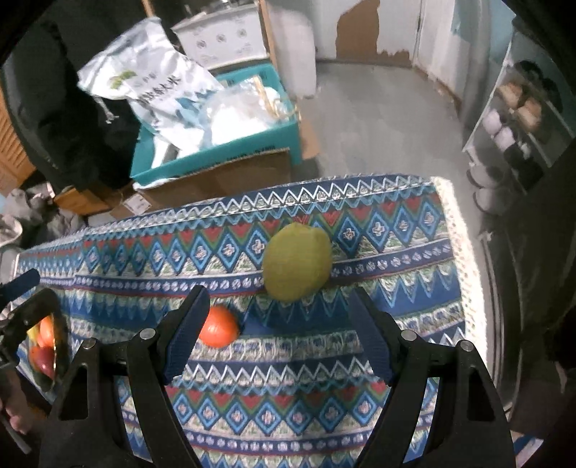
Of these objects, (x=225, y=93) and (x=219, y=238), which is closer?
(x=219, y=238)

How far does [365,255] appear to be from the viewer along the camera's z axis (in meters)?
0.241

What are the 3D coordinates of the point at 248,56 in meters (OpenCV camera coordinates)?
(-0.079, -0.464, 0.444)

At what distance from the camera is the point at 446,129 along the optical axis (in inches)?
30.35

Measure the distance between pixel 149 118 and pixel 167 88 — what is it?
3.16 inches

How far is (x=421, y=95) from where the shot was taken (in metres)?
0.890

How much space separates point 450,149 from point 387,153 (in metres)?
0.362

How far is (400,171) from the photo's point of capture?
70.3cm

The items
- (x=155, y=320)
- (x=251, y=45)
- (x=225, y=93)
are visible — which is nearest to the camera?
(x=155, y=320)

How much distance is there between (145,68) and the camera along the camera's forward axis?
1.034 feet

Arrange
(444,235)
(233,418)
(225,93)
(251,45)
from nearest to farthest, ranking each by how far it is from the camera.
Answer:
(233,418), (444,235), (225,93), (251,45)

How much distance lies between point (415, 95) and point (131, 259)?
1422 mm

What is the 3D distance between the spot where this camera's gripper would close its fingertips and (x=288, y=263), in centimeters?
6.4

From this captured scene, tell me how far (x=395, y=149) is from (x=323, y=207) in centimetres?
70.4

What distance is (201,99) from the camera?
40.3 centimetres

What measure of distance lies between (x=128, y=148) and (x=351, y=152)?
754 mm

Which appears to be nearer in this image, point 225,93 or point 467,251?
point 467,251

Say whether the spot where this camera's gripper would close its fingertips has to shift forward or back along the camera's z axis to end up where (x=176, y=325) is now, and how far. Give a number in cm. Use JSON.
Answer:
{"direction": "back", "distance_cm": 5.0}

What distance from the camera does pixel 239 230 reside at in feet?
0.868

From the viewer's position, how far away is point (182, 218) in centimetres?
27.2

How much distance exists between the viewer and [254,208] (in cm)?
26.5

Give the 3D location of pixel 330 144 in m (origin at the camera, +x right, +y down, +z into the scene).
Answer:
(0.199, -0.337, 0.788)

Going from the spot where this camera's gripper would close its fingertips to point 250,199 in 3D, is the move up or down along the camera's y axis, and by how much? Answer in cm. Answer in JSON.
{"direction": "up", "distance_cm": 7.7}

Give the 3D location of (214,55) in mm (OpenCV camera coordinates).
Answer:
(-168, -465, 427)

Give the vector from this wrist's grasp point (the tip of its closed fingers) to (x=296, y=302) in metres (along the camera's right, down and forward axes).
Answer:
(0.018, 0.041, 0.110)

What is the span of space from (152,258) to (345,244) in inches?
10.03
